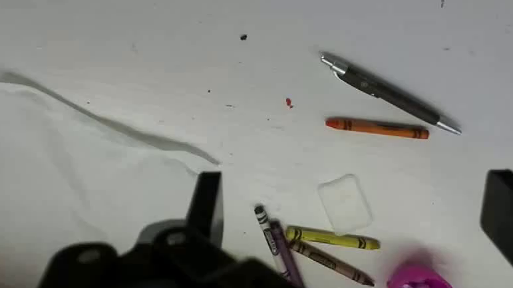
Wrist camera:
Can u tell how long the small translucent square is
Answer in centimeters. Number only.
Answer: 5
Does the small translucent square measure less than 2 cm from side to side? Write 1 for yes and 0 for no.
Answer: 0
